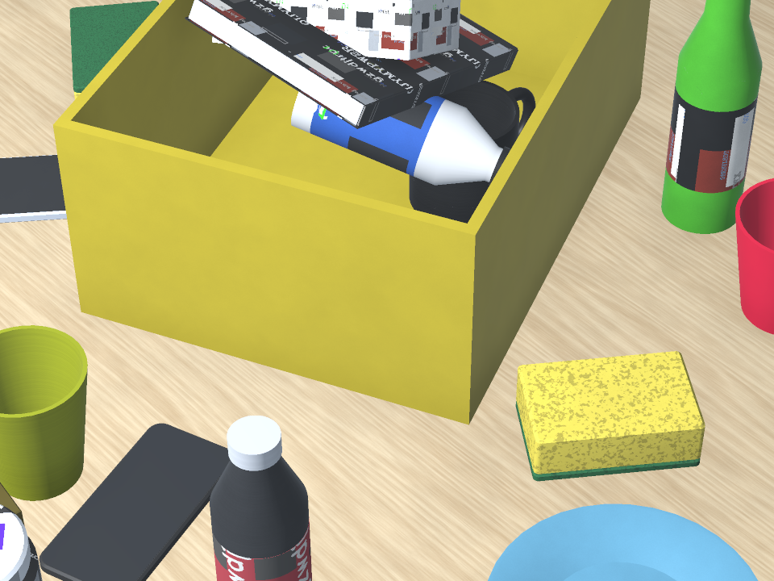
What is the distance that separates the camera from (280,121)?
1574 millimetres

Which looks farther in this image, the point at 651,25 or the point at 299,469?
the point at 651,25

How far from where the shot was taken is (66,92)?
1.609 m

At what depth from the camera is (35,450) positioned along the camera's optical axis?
1236mm

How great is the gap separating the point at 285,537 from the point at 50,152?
0.556 metres

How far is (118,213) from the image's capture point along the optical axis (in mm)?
1329

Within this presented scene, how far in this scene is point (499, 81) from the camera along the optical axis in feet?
5.292

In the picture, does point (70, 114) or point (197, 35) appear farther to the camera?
point (197, 35)

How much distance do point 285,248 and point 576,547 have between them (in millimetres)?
271

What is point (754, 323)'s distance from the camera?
1.397 m

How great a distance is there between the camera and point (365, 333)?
51.52 inches

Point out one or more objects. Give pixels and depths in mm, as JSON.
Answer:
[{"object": "phone", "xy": [138, 509], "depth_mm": 1261}, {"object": "cup", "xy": [48, 432], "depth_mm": 1228}]

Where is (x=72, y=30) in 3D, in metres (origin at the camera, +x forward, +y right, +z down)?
(1.609, -0.259, -0.215)

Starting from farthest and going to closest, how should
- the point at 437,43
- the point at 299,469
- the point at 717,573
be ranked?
the point at 437,43, the point at 299,469, the point at 717,573

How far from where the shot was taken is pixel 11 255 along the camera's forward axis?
4.785 ft

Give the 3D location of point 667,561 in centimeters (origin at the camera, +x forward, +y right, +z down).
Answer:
(122.8, 17.7, 17.0)

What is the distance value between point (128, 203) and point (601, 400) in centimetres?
34.4

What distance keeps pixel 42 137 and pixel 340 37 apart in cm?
32.2
